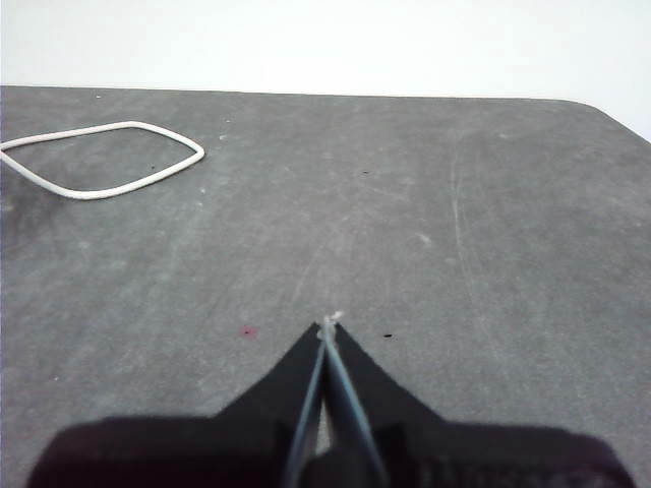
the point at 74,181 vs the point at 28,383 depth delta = 195 millimeters
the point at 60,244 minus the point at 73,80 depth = -344 millimeters
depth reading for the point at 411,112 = 658 millimeters
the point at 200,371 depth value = 260 millimeters
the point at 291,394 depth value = 87 millimeters
